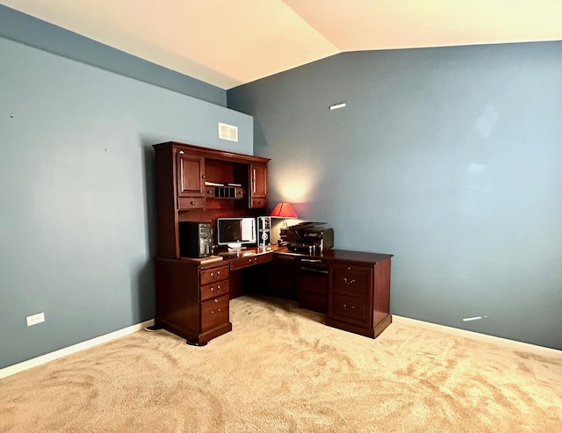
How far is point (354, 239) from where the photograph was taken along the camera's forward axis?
3.77 metres

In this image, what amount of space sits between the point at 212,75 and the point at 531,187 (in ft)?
13.0

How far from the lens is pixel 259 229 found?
4.18 metres

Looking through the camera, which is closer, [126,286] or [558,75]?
[558,75]

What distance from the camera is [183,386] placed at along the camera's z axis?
2312 millimetres

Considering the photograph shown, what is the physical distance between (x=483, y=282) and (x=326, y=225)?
1792mm

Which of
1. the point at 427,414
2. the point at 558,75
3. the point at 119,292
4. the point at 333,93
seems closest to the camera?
the point at 427,414

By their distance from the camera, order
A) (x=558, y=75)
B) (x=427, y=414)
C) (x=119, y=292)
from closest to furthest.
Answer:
(x=427, y=414), (x=558, y=75), (x=119, y=292)

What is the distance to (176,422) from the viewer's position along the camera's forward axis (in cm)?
194

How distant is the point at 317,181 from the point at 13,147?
10.2 feet

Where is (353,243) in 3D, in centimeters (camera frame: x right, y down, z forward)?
(90, 34, 378)

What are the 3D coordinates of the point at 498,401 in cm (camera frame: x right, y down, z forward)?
(150, 128, 211)

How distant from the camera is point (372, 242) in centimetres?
363

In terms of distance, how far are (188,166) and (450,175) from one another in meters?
2.71

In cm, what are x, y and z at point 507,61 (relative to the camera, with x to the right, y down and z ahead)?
(206, -142, 279)

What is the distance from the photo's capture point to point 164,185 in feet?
10.6

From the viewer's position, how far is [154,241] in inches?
138

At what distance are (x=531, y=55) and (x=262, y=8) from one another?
7.92 feet

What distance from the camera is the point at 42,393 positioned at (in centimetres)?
226

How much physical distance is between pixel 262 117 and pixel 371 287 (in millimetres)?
2912

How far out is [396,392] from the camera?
7.29ft

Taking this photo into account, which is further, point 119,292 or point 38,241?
point 119,292

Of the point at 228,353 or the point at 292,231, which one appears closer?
the point at 228,353
